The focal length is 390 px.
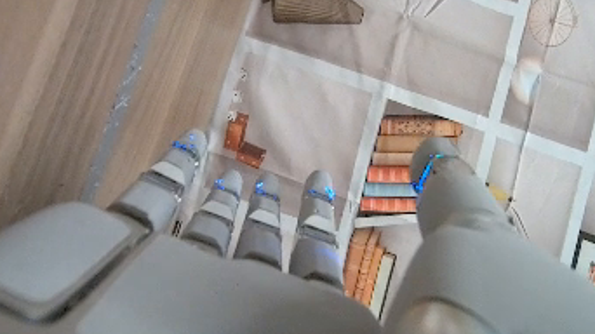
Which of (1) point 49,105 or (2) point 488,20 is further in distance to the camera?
(2) point 488,20

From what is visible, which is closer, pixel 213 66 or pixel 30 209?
pixel 30 209

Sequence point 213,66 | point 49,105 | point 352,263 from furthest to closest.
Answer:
1. point 352,263
2. point 213,66
3. point 49,105

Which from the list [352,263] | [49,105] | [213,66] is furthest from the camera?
[352,263]

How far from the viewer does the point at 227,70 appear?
0.50 meters

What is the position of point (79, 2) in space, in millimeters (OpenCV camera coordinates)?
(-96, -67, 166)

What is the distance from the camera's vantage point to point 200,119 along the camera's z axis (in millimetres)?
445

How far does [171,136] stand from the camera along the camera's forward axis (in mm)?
356

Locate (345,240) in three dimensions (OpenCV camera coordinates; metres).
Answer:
(0.062, 0.091, 0.513)

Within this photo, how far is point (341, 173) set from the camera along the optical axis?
0.52 m

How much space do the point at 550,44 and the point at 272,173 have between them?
40.9 cm

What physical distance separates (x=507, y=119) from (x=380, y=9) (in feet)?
0.72

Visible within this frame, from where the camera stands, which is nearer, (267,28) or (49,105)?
(49,105)

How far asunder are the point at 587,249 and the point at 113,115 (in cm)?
60.3

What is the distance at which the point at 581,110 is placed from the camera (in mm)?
542

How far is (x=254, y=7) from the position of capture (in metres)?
0.52

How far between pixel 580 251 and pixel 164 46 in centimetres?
57.4

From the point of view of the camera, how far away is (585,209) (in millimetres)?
539

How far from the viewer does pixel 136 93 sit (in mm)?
253

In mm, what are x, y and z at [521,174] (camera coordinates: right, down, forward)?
(299, 10, 533)

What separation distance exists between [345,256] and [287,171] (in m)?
0.13

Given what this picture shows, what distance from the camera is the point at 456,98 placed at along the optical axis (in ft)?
1.74

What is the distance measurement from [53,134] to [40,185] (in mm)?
24
